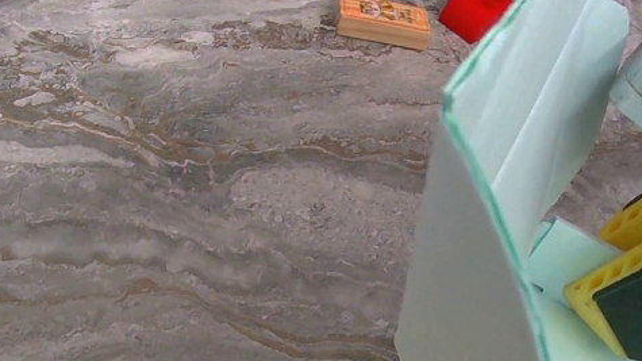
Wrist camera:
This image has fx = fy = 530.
For someone facing the camera, would it be right to tell them the small wooden block at (375, 19) is on their right compared to the red block at (480, 4)? -> Yes
Suppose a robot must pull the red block at (480, 4), not push it, so it lines up with the image centre. Which side of the red block at (480, 4) should the gripper hold, right or left? -> Left
